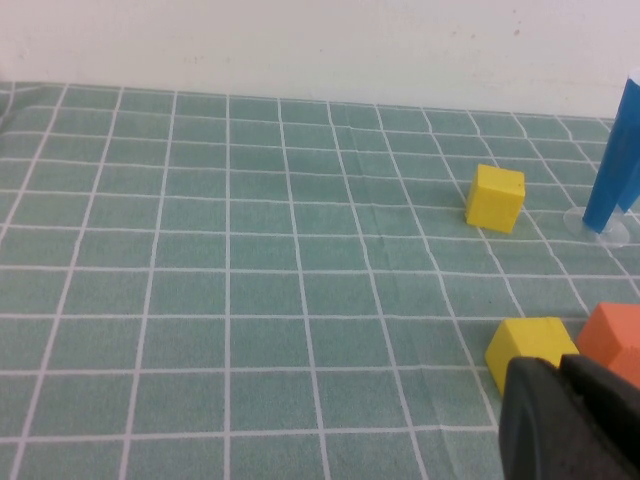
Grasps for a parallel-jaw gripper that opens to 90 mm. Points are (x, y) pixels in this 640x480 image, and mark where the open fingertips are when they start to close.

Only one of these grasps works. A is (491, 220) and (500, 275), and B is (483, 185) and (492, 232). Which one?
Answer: B

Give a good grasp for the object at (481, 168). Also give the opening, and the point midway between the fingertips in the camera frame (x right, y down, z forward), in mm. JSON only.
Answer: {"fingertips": [[452, 199], [526, 217]], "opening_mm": 60, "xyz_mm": [135, -31, 491]}

